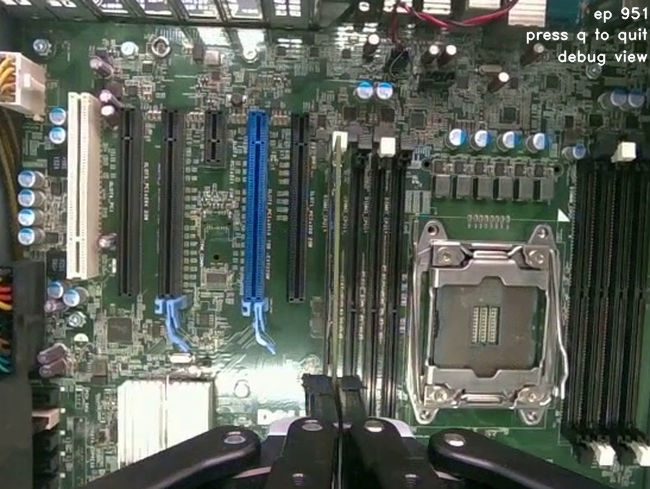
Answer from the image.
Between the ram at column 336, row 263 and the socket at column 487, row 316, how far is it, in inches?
3.2 inches.
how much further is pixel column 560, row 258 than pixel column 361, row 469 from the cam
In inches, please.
5.6 inches.
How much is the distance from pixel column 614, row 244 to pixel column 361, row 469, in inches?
8.0 inches.
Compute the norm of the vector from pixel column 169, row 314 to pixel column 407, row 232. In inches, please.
4.8 inches.
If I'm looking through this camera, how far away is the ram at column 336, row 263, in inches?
9.1 inches.
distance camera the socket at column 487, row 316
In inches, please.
9.3 inches.
